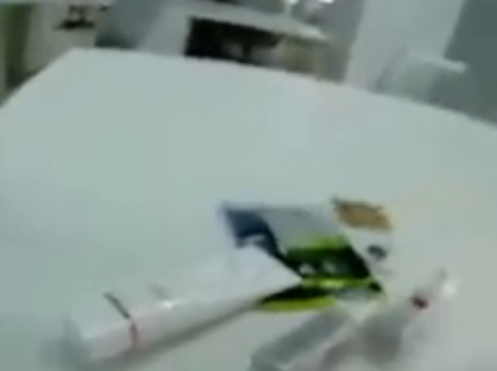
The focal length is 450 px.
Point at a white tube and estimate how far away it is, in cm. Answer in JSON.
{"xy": [122, 321], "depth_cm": 25.3}
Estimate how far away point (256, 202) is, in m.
0.48
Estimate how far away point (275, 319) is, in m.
0.34
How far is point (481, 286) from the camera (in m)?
0.46
